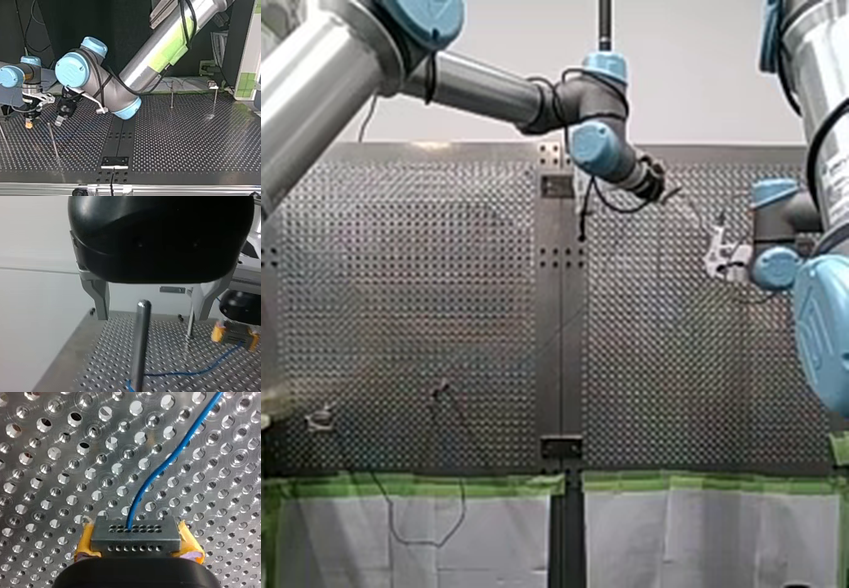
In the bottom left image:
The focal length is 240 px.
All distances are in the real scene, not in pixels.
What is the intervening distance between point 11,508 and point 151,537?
0.132 meters

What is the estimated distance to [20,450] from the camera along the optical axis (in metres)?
0.170

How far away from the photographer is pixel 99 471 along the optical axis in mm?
184

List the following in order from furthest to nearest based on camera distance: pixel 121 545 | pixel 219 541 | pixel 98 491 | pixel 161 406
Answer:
1. pixel 219 541
2. pixel 98 491
3. pixel 161 406
4. pixel 121 545

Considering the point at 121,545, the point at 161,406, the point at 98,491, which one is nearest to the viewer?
the point at 121,545

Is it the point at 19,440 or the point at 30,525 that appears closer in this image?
the point at 19,440

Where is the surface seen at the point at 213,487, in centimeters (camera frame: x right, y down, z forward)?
(6.8, -0.2, 20.1)

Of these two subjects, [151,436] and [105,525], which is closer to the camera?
[105,525]

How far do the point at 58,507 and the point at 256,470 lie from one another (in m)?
0.161

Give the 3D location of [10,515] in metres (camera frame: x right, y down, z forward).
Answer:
(-0.097, 0.021, 0.199)

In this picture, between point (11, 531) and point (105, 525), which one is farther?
point (11, 531)

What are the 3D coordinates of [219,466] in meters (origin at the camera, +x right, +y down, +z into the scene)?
(0.069, -0.018, 0.191)

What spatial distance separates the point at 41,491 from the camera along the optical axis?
0.619ft

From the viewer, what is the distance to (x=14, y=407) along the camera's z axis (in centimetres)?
15.4

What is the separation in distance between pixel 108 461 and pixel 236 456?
3.83 inches

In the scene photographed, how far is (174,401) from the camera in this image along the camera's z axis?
161mm

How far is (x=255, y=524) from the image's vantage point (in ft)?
0.747

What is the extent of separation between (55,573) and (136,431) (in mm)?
162

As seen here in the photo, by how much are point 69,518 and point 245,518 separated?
15.6 cm

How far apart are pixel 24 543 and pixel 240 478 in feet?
0.625

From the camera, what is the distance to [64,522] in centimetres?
20.7

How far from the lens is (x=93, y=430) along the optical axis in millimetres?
167

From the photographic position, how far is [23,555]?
22.4 cm
